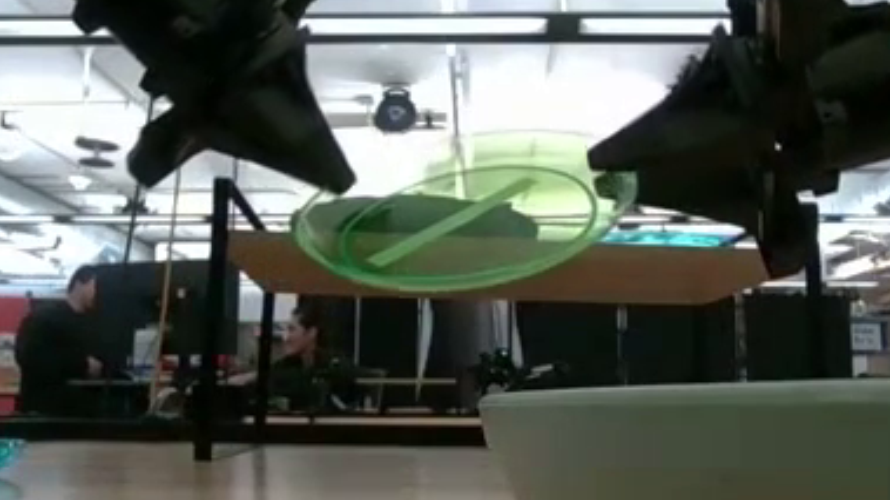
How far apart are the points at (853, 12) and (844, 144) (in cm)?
6.1
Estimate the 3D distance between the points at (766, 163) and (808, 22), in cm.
10.4
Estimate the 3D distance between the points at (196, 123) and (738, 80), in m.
0.259
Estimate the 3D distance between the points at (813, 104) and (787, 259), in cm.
9.2
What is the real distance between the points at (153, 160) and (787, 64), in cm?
30.9
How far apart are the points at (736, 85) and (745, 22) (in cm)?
8.9
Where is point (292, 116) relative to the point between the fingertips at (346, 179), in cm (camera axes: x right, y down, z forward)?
-2.2, -2.6, -2.5
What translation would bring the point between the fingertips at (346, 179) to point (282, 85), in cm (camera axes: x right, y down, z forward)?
-2.8, -4.2, -2.1
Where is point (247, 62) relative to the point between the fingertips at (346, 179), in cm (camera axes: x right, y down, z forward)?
-3.4, -4.1, -5.7
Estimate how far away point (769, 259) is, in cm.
38.7
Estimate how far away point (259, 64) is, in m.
0.350
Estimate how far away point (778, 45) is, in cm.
27.2
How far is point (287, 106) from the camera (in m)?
0.375
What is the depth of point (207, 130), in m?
0.375
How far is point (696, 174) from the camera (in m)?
0.367
